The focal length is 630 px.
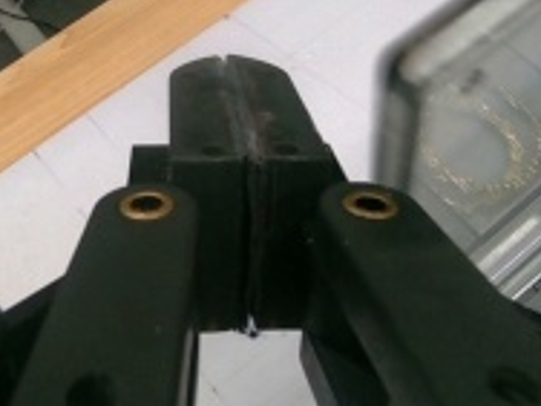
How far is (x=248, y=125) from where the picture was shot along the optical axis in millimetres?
99

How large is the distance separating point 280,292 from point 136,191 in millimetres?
28

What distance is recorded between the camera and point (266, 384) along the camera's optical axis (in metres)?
0.213

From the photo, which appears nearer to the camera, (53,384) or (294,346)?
(53,384)

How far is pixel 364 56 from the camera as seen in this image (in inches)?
11.30

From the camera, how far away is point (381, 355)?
0.217 feet

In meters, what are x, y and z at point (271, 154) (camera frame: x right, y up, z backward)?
(0.000, 0.007, -0.090)

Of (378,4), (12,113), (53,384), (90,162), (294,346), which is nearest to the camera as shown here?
(53,384)

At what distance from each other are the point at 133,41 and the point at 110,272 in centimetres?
30.9

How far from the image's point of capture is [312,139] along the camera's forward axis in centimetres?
9.6

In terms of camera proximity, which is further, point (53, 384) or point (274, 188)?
point (274, 188)

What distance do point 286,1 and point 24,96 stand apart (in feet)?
0.516

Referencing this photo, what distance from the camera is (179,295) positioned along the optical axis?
0.065 m

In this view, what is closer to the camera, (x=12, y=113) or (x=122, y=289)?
(x=122, y=289)

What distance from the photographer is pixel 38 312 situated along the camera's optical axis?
0.071 meters

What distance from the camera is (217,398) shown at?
0.698 ft

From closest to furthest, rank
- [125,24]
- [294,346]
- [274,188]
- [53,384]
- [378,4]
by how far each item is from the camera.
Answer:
[53,384] → [274,188] → [294,346] → [378,4] → [125,24]

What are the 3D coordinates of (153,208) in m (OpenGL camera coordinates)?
(-0.015, -0.001, -0.081)

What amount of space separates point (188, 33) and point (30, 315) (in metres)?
0.299

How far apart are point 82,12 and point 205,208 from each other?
1.498 m

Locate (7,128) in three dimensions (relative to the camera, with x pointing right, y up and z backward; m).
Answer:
(-0.146, 0.041, -0.329)

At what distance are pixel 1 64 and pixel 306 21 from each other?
1291 millimetres

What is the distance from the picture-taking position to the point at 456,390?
0.056 m
